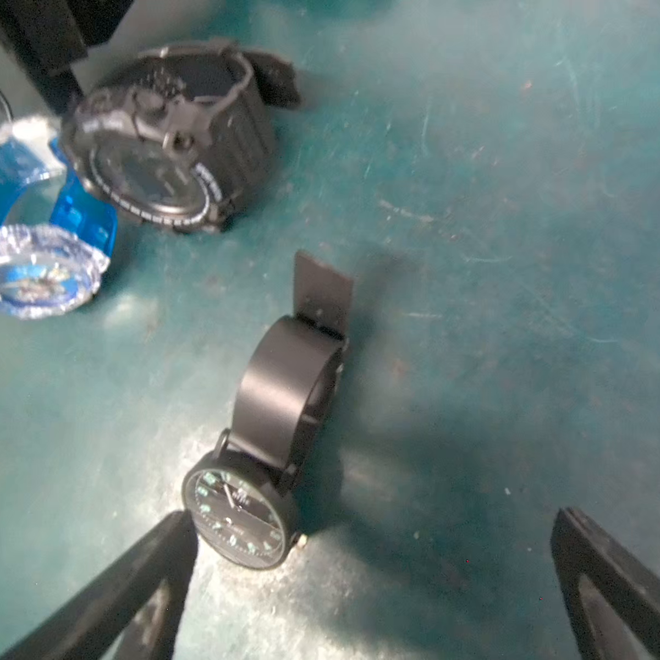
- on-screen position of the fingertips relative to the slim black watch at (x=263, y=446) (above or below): below
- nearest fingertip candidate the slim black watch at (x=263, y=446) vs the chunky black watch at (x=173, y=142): the slim black watch
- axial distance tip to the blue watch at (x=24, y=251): 2.4 inches
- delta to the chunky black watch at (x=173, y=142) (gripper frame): 2.5 inches left / 3.3 inches up / 2.6 inches forward
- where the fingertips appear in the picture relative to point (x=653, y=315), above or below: below
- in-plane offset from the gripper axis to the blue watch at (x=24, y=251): 4.8 inches left / 2.0 inches up
